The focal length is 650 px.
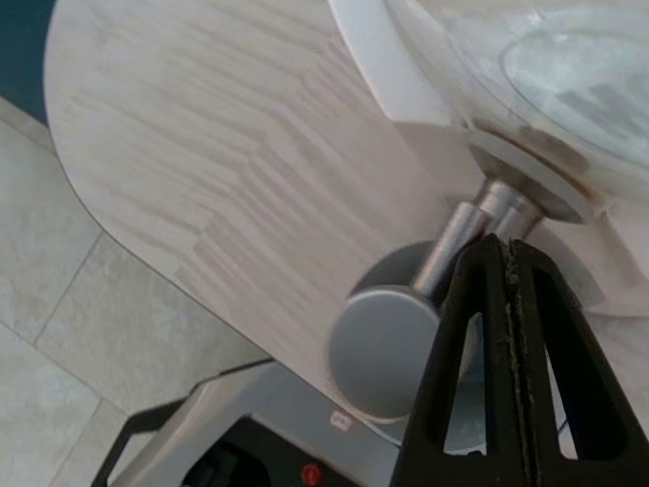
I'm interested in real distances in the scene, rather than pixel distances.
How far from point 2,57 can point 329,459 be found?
2.263 feet

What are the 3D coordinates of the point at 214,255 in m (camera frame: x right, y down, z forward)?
(-0.071, 0.009, 0.453)

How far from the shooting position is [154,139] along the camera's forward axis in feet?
1.568

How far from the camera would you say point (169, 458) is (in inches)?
42.20

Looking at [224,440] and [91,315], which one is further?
[91,315]

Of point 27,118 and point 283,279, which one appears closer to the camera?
point 283,279

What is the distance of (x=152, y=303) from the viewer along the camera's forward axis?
1.418m

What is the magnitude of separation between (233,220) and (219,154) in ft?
0.153

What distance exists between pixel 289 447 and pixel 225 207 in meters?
0.645

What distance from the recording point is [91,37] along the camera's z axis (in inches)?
19.78

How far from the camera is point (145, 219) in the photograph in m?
0.473

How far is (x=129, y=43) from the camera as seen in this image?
0.492 metres

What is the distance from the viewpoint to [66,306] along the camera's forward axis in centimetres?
149.4

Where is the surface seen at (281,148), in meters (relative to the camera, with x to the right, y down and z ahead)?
(-0.026, -0.062, 0.446)

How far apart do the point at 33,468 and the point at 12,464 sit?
5.3cm

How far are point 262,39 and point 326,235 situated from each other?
0.142 m

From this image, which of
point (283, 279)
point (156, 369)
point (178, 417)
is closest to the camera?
point (283, 279)

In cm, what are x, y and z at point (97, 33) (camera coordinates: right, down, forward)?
(-15.6, -14.7, 50.1)

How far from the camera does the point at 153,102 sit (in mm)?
481

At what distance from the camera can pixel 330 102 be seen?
0.438m

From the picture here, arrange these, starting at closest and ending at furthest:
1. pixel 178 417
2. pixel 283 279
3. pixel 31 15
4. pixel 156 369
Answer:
pixel 283 279
pixel 31 15
pixel 178 417
pixel 156 369

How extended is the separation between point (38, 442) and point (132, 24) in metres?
1.246

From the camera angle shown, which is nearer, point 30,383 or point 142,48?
point 142,48
